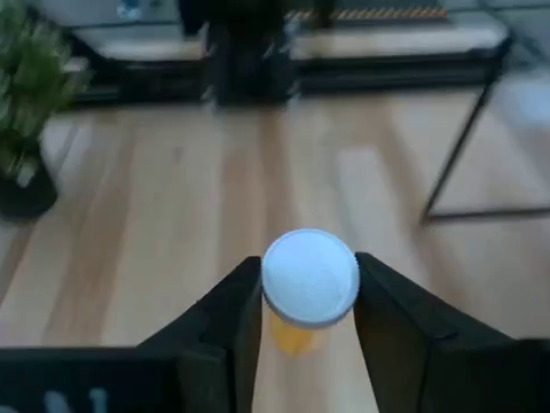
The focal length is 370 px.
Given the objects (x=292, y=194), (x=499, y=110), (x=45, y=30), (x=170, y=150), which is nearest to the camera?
(x=45, y=30)

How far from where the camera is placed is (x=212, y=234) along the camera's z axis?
34.3 centimetres

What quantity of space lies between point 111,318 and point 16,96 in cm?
17.7

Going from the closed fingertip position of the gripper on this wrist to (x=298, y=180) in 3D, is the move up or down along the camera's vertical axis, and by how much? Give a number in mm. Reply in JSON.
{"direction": "up", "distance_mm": 46}

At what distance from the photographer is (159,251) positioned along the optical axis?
331mm

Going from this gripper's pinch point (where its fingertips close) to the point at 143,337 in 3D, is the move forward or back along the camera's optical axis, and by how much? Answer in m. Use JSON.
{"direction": "forward", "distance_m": 0.172}

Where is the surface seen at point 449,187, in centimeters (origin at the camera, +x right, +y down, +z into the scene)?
(17.8, -1.9, 38.0)

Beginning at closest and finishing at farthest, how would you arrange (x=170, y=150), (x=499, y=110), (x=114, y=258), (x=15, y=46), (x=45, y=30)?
(x=15, y=46) → (x=45, y=30) → (x=114, y=258) → (x=170, y=150) → (x=499, y=110)

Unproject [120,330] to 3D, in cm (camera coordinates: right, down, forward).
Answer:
(-11.9, 9.6, 28.4)

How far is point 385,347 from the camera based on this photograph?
80 mm

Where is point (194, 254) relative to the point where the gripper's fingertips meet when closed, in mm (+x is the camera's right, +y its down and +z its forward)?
(-81, 23, 220)

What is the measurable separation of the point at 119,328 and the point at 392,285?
261mm

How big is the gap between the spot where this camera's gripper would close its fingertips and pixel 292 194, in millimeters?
267

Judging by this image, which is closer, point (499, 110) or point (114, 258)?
point (114, 258)

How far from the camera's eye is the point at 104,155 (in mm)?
415

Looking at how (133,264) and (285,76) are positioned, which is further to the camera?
(285,76)

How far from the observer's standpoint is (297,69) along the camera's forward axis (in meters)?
0.48

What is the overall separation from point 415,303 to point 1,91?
29.4 centimetres

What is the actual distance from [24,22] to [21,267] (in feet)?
0.66

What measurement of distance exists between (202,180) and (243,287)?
316 millimetres

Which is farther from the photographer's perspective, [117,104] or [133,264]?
[117,104]

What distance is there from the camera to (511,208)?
361 millimetres

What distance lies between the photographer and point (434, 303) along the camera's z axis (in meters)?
0.07

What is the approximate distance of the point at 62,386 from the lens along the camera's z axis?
1.39 inches

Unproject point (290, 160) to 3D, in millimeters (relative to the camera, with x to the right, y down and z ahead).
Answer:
(17, -51, 406)

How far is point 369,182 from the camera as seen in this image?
0.38m

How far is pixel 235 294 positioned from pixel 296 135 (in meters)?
0.37
